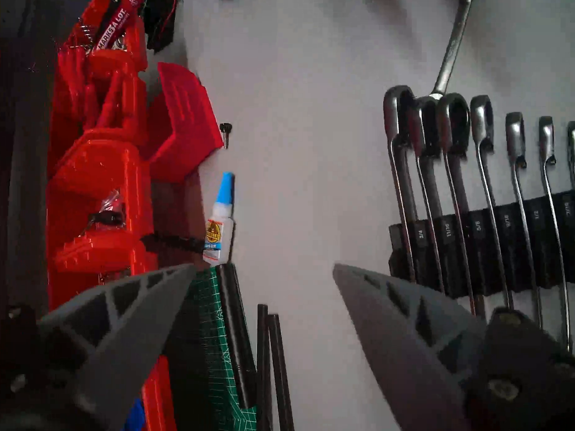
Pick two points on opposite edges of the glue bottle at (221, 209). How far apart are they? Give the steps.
True size: about 10.9 cm
Opposite edges: (215, 265), (226, 172)
Size in pixels = sqrt((226 - 215)^2 + (265 - 172)^2) = 94 px
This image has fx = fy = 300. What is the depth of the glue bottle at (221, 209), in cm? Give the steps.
Distance = focal length * true size / size in pixels = 300 * 10.9 / 94 = 34.8 cm
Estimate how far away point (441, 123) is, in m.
0.198
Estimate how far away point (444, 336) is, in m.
0.066
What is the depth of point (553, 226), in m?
0.152
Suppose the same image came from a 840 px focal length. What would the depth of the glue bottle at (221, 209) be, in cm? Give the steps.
Distance = focal length * true size / size in pixels = 840 * 10.9 / 94 = 97.4 cm
